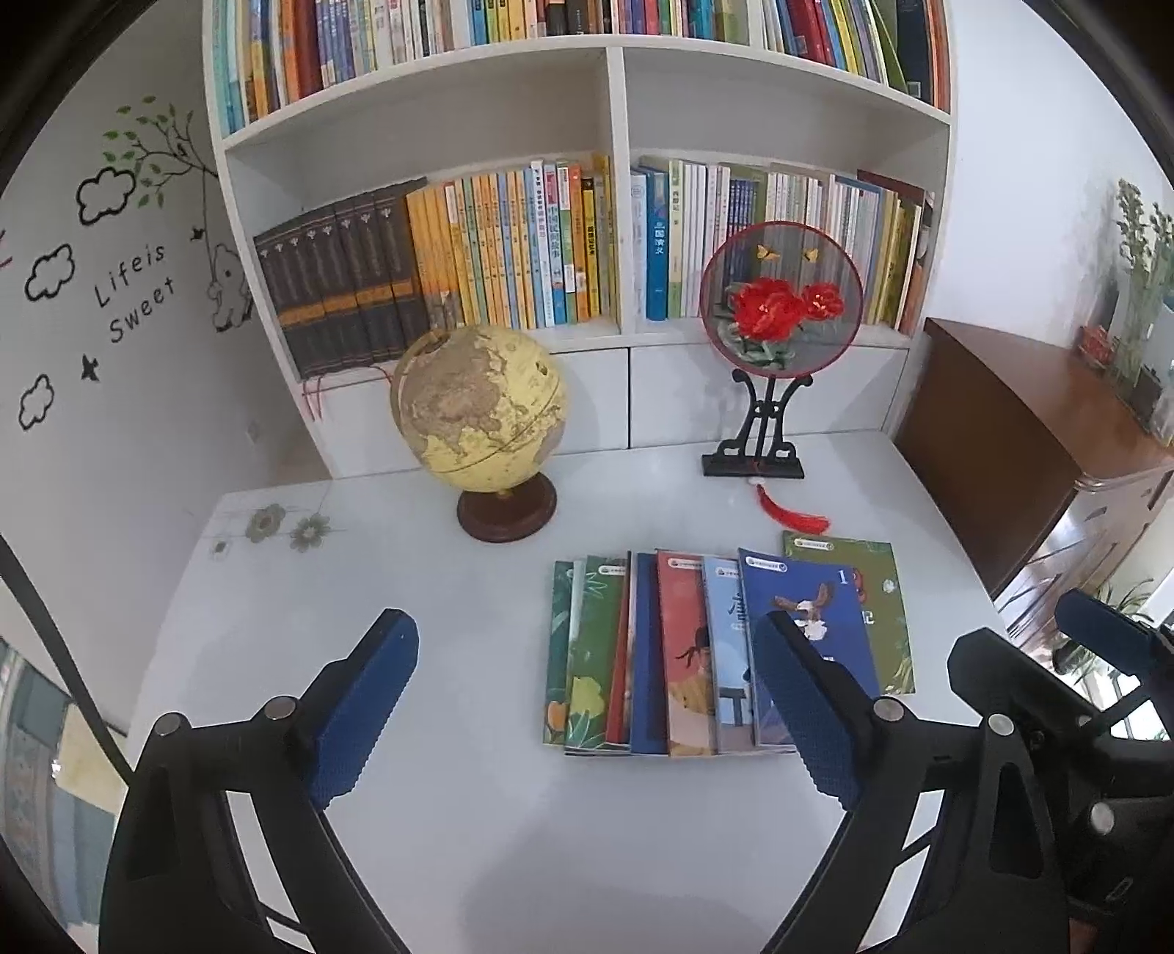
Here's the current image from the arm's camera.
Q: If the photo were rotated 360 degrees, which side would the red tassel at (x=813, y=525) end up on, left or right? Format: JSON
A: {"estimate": "right"}
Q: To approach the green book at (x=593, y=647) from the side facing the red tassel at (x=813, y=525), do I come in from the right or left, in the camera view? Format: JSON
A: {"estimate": "right"}
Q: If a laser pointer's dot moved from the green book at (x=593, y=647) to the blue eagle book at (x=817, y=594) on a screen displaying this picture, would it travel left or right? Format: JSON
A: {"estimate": "right"}
